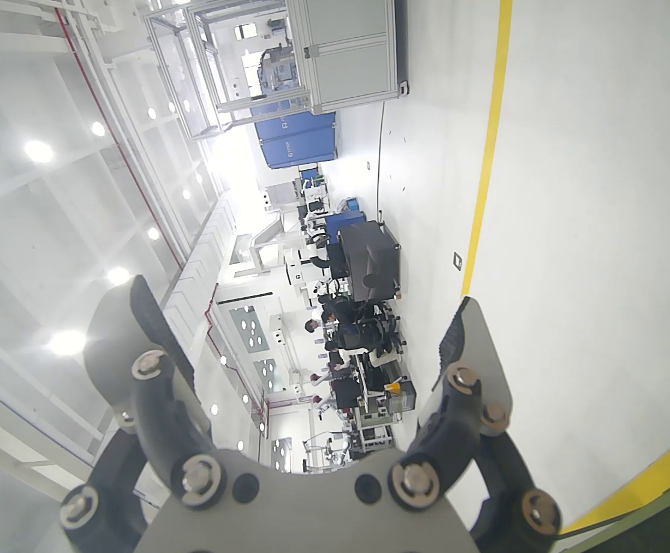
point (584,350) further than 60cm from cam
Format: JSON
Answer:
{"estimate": true}
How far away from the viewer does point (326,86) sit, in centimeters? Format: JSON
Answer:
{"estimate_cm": 248.4}
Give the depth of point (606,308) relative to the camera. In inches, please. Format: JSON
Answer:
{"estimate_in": 44.1}
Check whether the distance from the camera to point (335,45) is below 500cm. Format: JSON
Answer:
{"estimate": true}
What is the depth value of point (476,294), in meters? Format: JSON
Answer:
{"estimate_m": 2.090}
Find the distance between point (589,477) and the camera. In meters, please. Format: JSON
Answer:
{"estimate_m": 1.281}
